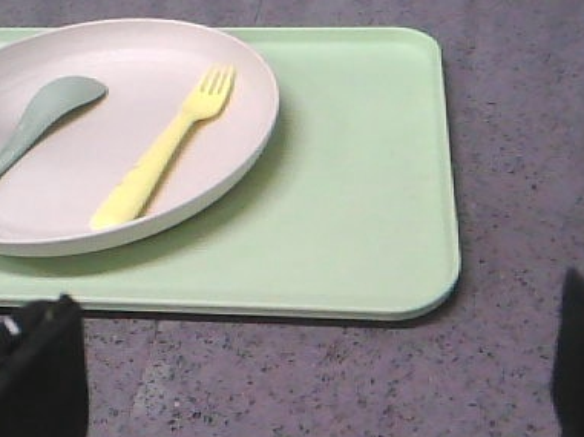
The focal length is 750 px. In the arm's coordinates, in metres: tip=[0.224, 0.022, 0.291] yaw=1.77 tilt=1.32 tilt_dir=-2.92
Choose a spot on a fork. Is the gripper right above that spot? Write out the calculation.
Fork: pixel (204, 101)
Spot straight below the gripper: below the picture
Error right in the picture ≈ -0.080 m
Error up in the picture ≈ 0.331 m
Picture right, in the arm's axes = (cos(yaw), sin(yaw)) = (cos(1.77), sin(1.77)) = (-0.198, 0.980)
Picture up, in the arm's axes = (-sin(yaw), cos(yaw)) = (-0.980, -0.198)
Move = error right * picture right + error up * picture up = -0.080 * (-0.198, 0.980) + 0.331 * (-0.980, -0.198) = (-0.309, -0.144) m
Goal = tip + move = (0.224, 0.022) + (-0.309, -0.144) = (-0.085, -0.122) m
Distance to move = sqrt((-0.309)^2 + (-0.144)^2) = 0.341 m
Lined up (within 0.02 m)? 0.341 >= 0.02, so no
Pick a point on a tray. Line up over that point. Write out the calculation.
Tray: pixel (341, 227)
Spot straight below the gripper: below the picture
Error right in the picture ≈ 0.001 m
Error up in the picture ≈ 0.219 m
Picture right, in the arm's axes = (cos(yaw), sin(yaw)) = (cos(1.77), sin(1.77)) = (-0.198, 0.980)
Picture up, in the arm's axes = (-sin(yaw), cos(yaw)) = (-0.980, -0.198)
Move = error right * picture right + error up * picture up = 0.001 * (-0.198, 0.980) + 0.219 * (-0.980, -0.198) = (-0.215, -0.042) m
Goal = tip + move = (0.224, 0.022) + (-0.215, -0.042) = (0.009, -0.020) m
Distance to move = sqrt((-0.215)^2 + (-0.042)^2) = 0.219 m
Lined up before moving (within 0.02 m)? 0.219 >= 0.02, so no
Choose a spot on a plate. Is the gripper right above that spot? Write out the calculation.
Plate: pixel (149, 60)
Spot straight below the gripper: below the picture
Error right in the picture ≈ -0.122 m
Error up in the picture ≈ 0.384 m
Picture right, in the arm's axes = (cos(yaw), sin(yaw)) = (cos(1.77), sin(1.77)) = (-0.198, 0.980)
Picture up, in the arm's axes = (-sin(yaw), cos(yaw)) = (-0.980, -0.198)
Move = error right * picture right + error up * picture up = -0.122 * (-0.198, 0.980) + 0.384 * (-0.980, -0.198) = (-0.352, -0.196) m
Goal = tip + move = (0.224, 0.022) + (-0.352, -0.196) = (-0.128, -0.174) m
Distance to move = sqrt((-0.352)^2 + (-0.196)^2) = 0.403 m
Lined up (within 0.02 m)? 0.403 >= 0.02, so no
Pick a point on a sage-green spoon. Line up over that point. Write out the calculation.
Sage-green spoon: pixel (65, 94)
Spot straight below the gripper: below the picture
Error right in the picture ≈ -0.168 m
Error up in the picture ≈ 0.335 m
Picture right, in the arm's axes = (cos(yaw), sin(yaw)) = (cos(1.77), sin(1.77)) = (-0.198, 0.980)
Picture up, in the arm's axes = (-sin(yaw), cos(yaw)) = (-0.980, -0.198)
Move = error right * picture right + error up * picture up = -0.168 * (-0.198, 0.980) + 0.335 * (-0.980, -0.198) = (-0.295, -0.231) m
Goal = tip + move = (0.224, 0.022) + (-0.295, -0.231) = (-0.071, -0.209) m
Distance to move = sqrt((-0.295)^2 + (-0.231)^2) = 0.375 m
Lined up before moving (within 0.02 m)? 0.375 >= 0.02, so no
